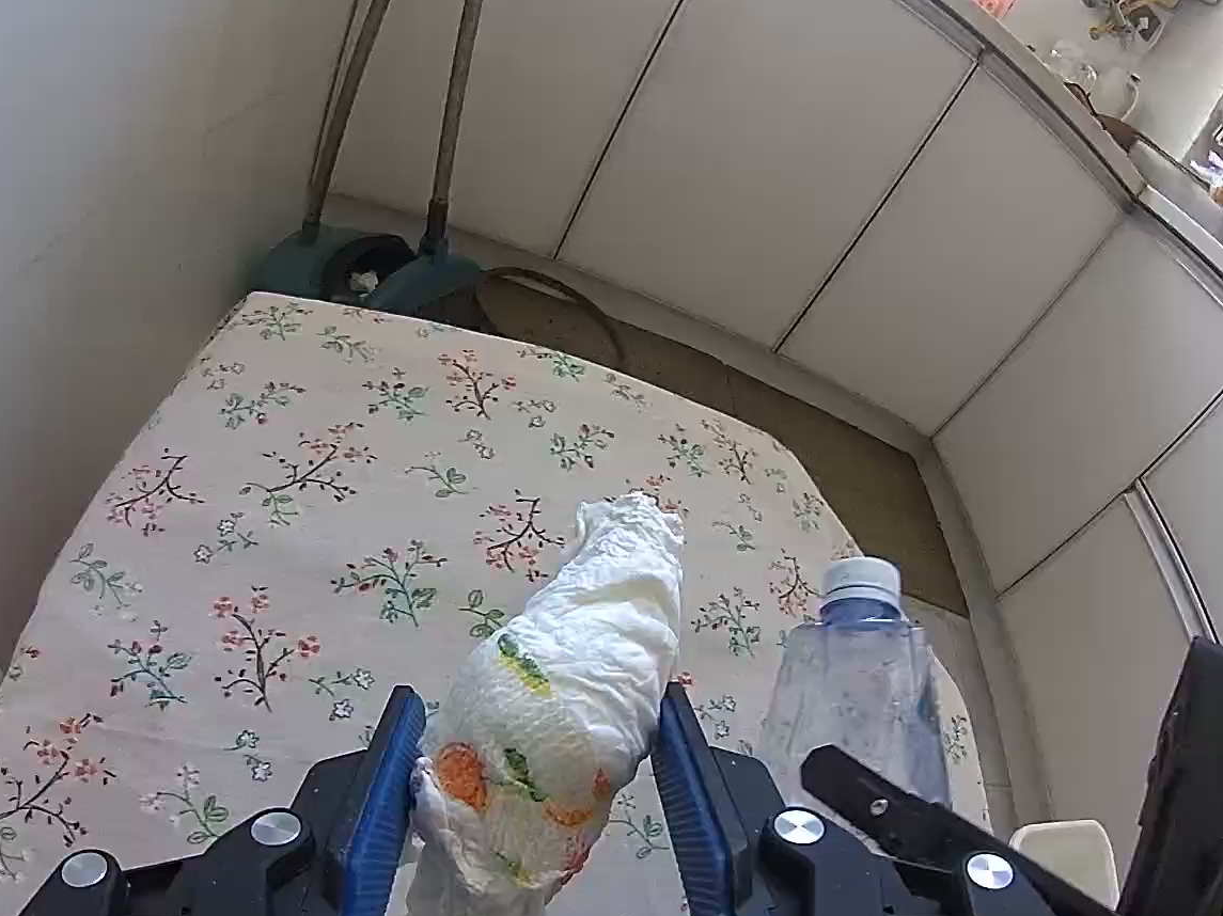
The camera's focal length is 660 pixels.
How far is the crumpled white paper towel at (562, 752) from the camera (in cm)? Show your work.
True size ≈ 3.2 cm
Endpoints: (450, 688), (623, 788)
Size in the image = sqrt((623 - 450)^2 + (788 - 688)^2) = 200 px
Distance from the camera = focal length * true size / size in the image = 660 * 3.2 / 200 = 10.6 cm
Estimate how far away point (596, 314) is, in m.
1.037
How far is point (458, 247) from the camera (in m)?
0.952
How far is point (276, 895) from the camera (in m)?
0.065
